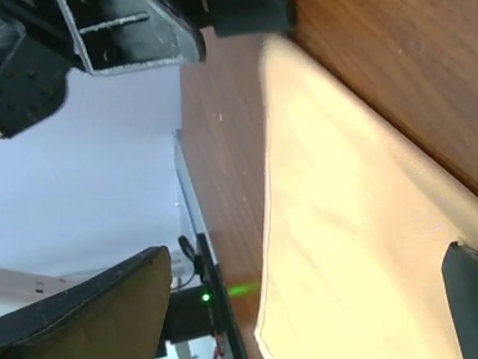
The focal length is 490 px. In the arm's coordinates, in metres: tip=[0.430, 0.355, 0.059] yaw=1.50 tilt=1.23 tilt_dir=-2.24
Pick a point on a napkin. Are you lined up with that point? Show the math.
Napkin: at (387, 312)
Spot straight below the gripper: (426, 232)
Gap right in the image ≈ -0.023 m
Gap up in the image ≈ -0.045 m
Image right, in the arm's axes = (cos(yaw), sin(yaw)) = (cos(1.50), sin(1.50)) = (0.071, 0.997)
Image up, in the arm's axes = (-sin(yaw), cos(yaw)) = (-0.997, 0.071)
Move = gap right × image right + gap up × image up = -0.023 × (0.071, 0.997) + (-0.045) × (-0.997, 0.071) = (0.043, -0.026) m
New position = tip + move = (0.430, 0.355) + (0.043, -0.026) = (0.473, 0.329) m
Length of the move = √(0.043² + (-0.026)²) = 0.050 m
Lined up (within 0.02 m)? 0.050 ≥ 0.02, so no
